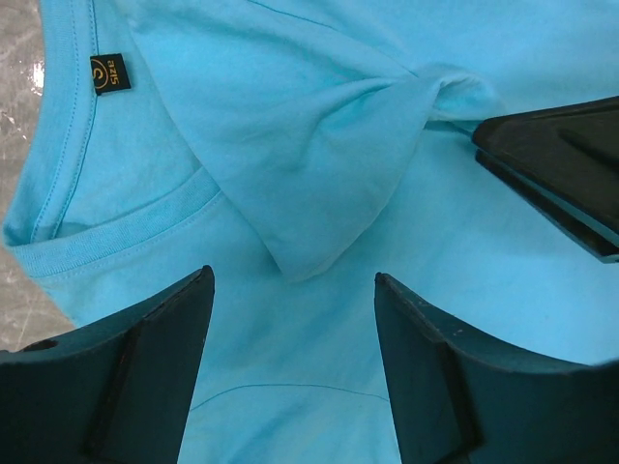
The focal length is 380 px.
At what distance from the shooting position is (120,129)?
0.622 feet

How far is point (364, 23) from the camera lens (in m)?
0.20

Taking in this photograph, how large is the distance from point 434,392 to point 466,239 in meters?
0.19

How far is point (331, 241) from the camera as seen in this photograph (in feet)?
0.73

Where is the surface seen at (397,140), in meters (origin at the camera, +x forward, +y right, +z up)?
(0.200, 0.048, 0.050)

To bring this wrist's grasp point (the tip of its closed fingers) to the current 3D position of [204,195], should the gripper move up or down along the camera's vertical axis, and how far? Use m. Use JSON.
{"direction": "up", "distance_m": 0.039}

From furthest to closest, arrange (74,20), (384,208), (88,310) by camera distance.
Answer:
(384,208) > (88,310) > (74,20)

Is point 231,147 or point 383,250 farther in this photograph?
point 383,250

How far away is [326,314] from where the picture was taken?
24.0 centimetres

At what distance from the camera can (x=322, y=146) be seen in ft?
0.70

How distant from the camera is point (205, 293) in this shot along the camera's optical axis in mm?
139

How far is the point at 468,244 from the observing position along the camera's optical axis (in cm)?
25.4

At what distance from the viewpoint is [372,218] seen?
22.2 centimetres

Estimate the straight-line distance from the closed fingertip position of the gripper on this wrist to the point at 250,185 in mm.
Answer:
79

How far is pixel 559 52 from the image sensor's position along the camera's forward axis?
23.9cm

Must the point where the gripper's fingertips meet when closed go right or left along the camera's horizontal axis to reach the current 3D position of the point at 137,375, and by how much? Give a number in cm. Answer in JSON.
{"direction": "left", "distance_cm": 3.3}

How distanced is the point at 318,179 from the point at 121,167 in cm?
10.4

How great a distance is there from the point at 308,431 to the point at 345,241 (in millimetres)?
136

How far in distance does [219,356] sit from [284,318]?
4.5 cm

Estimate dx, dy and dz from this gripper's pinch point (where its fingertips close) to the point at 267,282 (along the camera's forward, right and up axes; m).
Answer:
(0.076, -0.018, -0.011)

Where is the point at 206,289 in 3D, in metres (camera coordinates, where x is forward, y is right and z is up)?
(0.141, -0.038, -0.020)

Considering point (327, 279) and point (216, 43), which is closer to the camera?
point (216, 43)

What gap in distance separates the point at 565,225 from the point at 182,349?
0.19 metres

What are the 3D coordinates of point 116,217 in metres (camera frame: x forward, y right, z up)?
(0.196, -0.100, 0.009)

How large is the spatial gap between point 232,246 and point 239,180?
0.04 meters

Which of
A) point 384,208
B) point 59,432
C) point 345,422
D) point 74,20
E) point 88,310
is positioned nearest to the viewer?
point 59,432
